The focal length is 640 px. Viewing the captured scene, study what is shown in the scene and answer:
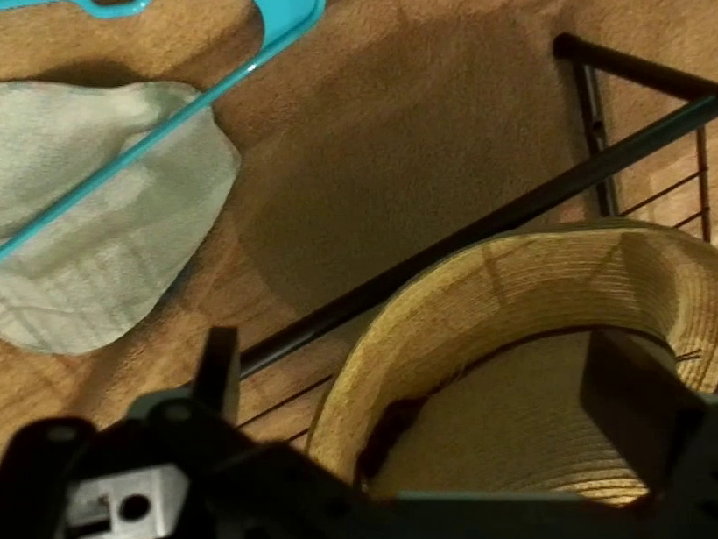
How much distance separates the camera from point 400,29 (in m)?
0.417

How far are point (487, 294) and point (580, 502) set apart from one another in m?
0.274

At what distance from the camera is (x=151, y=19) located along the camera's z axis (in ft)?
1.183

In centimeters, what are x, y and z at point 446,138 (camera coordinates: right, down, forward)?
(6.2, -9.4, 47.2)

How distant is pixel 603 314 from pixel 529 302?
4.3 cm

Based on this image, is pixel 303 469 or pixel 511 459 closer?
pixel 303 469

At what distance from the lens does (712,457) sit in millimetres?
102

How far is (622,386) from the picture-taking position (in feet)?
0.484

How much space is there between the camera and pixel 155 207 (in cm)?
39.6

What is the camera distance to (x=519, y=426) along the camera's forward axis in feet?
1.121

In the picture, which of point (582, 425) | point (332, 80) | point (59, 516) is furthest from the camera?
point (332, 80)

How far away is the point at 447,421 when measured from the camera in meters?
0.363

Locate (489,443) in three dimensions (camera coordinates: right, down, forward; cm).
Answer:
(6.7, 9.1, 34.3)

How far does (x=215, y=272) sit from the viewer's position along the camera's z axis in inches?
17.73

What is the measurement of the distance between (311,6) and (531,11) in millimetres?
153

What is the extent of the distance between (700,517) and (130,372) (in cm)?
42.4

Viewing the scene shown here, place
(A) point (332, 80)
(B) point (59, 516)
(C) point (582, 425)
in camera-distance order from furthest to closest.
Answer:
(A) point (332, 80) > (C) point (582, 425) > (B) point (59, 516)

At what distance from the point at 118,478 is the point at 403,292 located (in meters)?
0.230

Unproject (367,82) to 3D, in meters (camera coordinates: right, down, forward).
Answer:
(0.005, -0.123, 0.429)

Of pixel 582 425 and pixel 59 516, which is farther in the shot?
pixel 582 425

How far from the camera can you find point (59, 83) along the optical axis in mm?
357

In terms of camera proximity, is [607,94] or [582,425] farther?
[607,94]

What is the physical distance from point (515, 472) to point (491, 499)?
0.246 meters
